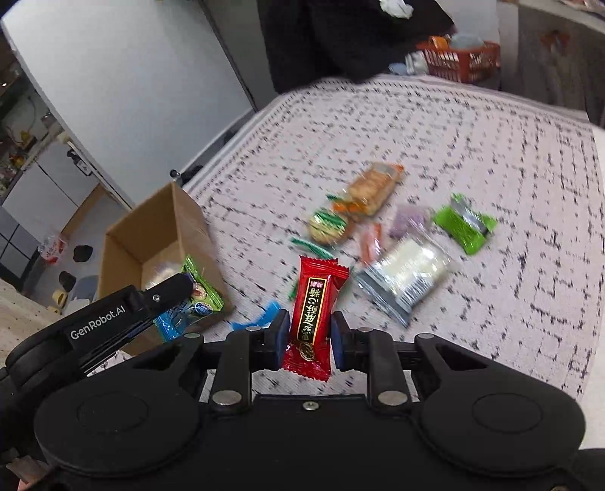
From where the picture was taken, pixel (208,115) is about 53.7 inches away.
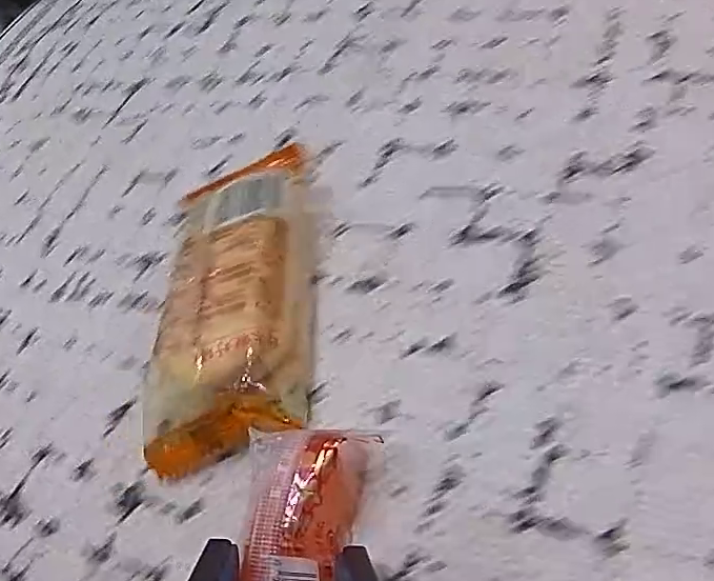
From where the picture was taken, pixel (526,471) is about 6.5 inches away.
